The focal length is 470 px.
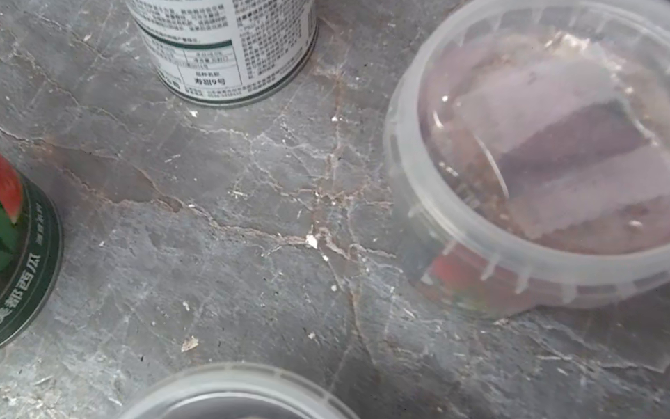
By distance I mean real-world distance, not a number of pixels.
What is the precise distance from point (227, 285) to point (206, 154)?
52mm

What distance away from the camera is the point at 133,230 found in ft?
0.555

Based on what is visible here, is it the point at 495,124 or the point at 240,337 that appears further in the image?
the point at 240,337

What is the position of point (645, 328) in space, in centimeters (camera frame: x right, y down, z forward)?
(9.0, 3.4, 16.1)

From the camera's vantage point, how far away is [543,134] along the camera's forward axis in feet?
0.386

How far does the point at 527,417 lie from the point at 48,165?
0.194 metres

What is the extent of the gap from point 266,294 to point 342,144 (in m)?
0.062

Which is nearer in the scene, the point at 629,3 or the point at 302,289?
the point at 629,3

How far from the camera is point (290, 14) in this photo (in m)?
0.171

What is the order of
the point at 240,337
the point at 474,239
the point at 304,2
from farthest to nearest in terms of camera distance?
the point at 304,2 → the point at 240,337 → the point at 474,239

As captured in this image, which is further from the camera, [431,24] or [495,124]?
[431,24]

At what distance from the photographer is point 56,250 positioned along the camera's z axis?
16.0 centimetres

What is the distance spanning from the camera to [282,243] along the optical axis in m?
0.169

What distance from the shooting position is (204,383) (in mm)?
86

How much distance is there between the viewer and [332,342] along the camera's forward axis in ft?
0.511

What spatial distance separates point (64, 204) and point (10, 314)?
48 millimetres

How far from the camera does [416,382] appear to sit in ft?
0.498

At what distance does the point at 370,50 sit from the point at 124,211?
11.7cm

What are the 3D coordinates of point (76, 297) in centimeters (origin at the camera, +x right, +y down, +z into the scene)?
(-9.7, 3.0, 15.8)

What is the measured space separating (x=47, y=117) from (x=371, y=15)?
146mm

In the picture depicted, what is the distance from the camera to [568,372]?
15.5cm

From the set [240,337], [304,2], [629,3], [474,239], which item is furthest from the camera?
[304,2]

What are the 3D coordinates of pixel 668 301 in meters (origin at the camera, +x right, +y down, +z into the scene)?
(0.098, 0.027, 0.165)
